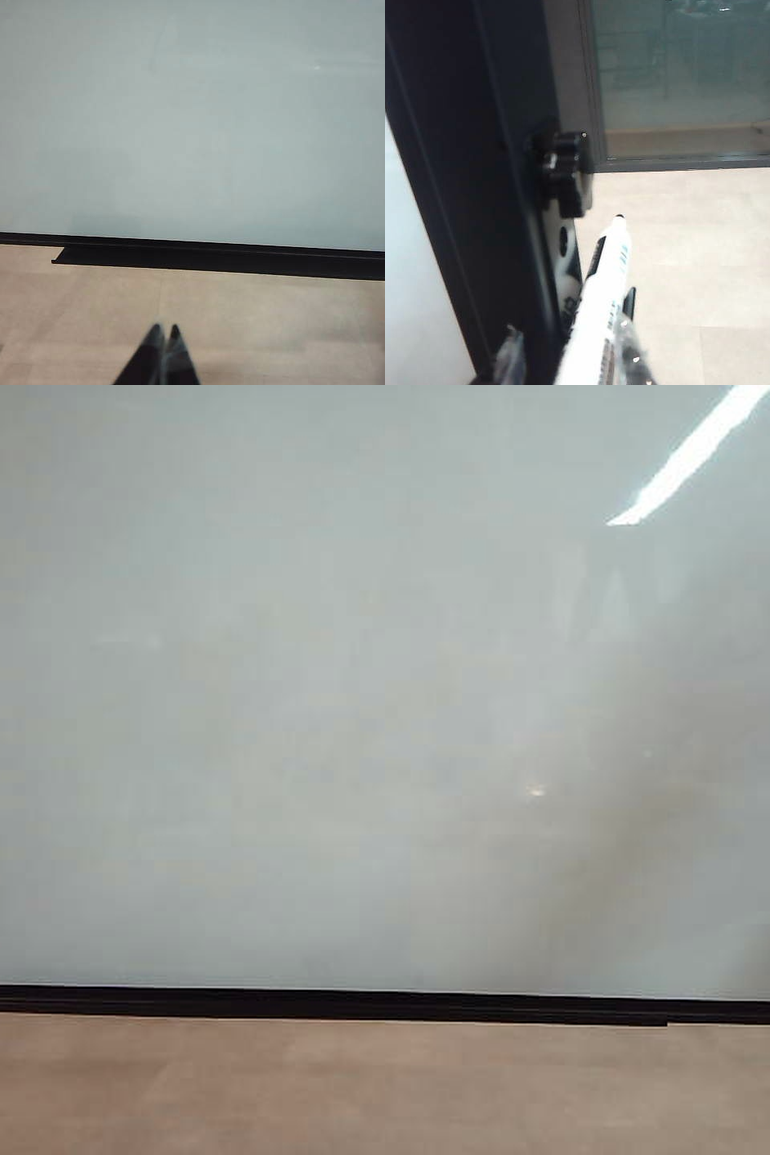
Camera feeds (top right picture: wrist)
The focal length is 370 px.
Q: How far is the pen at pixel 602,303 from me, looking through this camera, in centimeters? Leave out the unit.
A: 10.5
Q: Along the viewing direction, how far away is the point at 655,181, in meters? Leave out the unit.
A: 2.086
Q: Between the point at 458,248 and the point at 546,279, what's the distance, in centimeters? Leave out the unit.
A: 2.2
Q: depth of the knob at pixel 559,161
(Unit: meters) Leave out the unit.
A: 0.085
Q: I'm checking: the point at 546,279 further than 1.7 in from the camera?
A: Yes.
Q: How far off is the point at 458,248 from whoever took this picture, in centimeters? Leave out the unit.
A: 8.9
